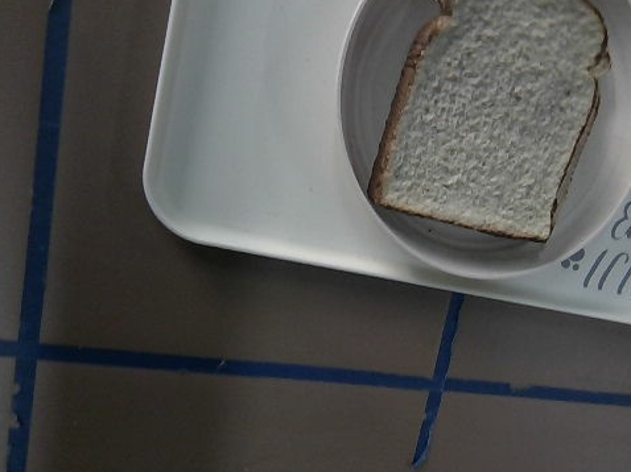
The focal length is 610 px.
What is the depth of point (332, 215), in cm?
35.2
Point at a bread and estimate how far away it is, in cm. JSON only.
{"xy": [495, 103], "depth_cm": 32.1}
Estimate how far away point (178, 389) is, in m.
0.350
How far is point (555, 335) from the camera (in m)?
0.419
